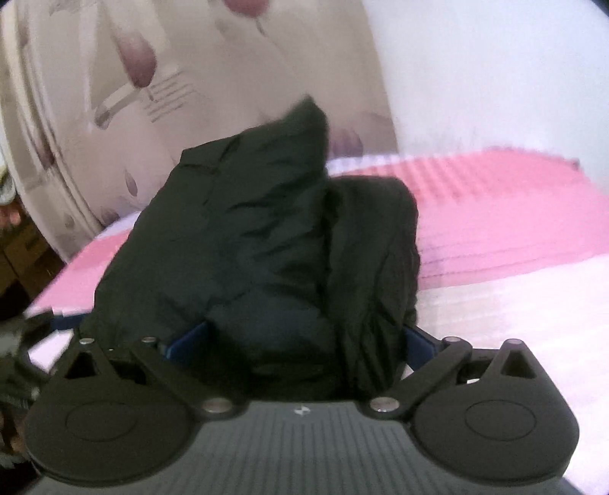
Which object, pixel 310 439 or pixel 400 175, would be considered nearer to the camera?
pixel 310 439

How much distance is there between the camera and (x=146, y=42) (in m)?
0.396

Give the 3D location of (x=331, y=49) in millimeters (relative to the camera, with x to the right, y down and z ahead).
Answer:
(52, -347, 389)

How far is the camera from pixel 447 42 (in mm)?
336

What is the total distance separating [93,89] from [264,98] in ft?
1.797

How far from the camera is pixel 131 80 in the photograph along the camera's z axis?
44.4cm

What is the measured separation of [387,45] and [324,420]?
1.730 ft

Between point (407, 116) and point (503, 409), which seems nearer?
point (503, 409)

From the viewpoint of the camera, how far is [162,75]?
45.2cm

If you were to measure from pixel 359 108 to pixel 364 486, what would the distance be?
0.524 metres

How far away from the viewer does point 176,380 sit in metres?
0.066

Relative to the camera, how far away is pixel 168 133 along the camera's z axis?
1.806 ft

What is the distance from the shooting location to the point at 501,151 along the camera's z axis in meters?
0.390

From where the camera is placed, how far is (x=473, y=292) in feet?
0.623

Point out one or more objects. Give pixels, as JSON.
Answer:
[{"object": "jacket", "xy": [274, 236]}]

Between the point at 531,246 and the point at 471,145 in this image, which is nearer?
the point at 531,246

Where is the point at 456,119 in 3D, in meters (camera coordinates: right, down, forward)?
(0.281, -0.243, 0.416)

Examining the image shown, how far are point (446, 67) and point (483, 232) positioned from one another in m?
0.333
